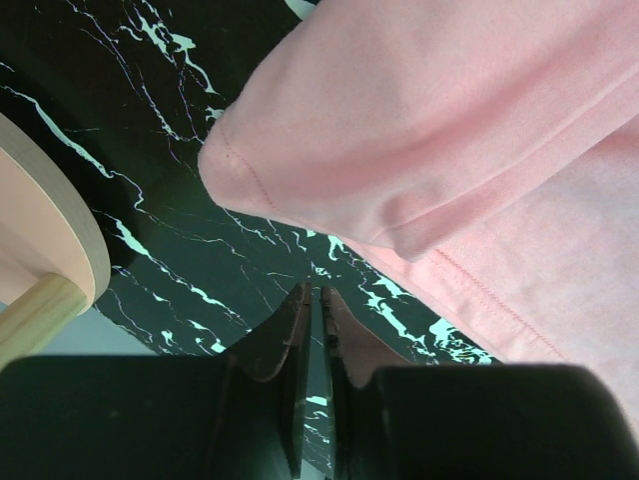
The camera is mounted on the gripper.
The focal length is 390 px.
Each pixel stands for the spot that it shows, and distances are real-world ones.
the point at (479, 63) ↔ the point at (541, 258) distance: 0.095 m.
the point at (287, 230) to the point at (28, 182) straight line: 0.130 m.
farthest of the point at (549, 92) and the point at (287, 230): The point at (287, 230).
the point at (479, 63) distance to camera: 0.109 m.
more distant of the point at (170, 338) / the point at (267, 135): The point at (170, 338).
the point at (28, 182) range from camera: 0.190 m.
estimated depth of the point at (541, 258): 0.166 m.
